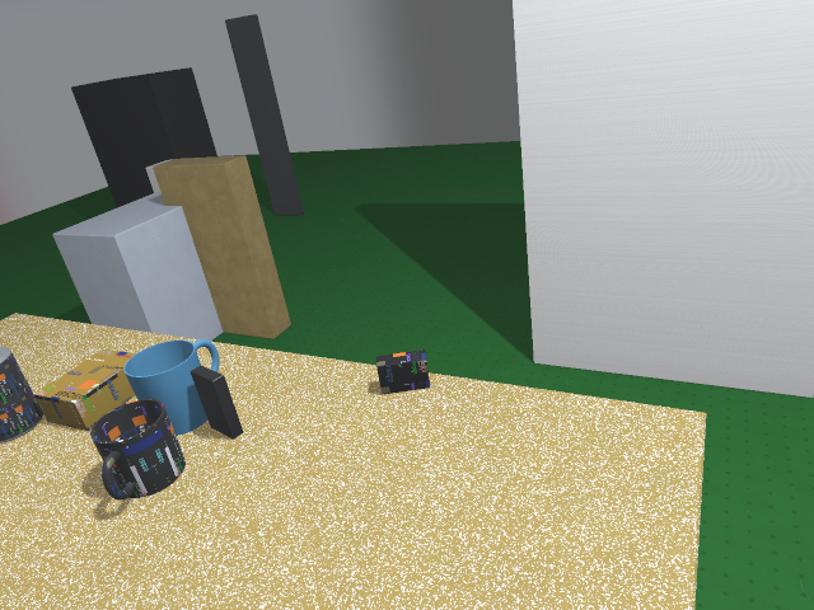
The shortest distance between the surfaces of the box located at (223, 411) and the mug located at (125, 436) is 4.8 centimeters.
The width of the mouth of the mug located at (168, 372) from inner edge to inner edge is 8.2 centimeters.
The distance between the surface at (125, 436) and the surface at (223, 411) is 11.3 centimeters.
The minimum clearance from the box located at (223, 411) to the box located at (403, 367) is 17.5 centimeters.
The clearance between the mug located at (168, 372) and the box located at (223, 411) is 1.2 centimeters.
